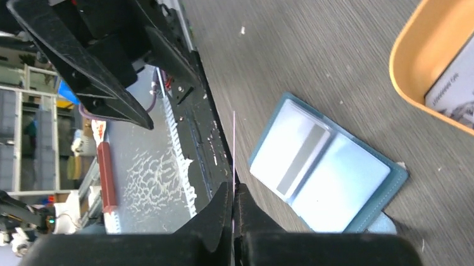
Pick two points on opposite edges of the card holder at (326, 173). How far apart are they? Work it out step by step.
True size ≈ 9.8 cm
Opposite edges: (295, 211), (347, 132)
Size in pixels = √((347 - 295)² + (211 - 132)²) = 95 px
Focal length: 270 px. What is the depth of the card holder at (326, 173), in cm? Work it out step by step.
Distance from the camera = focal length × true size / size in pixels = 270 × 9.8 / 95 = 27.9 cm
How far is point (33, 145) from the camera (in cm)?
357.1
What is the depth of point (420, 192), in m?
0.218
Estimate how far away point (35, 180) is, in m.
3.286
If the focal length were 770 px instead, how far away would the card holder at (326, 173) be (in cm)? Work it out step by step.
Distance from the camera = focal length × true size / size in pixels = 770 × 9.8 / 95 = 79.4 cm
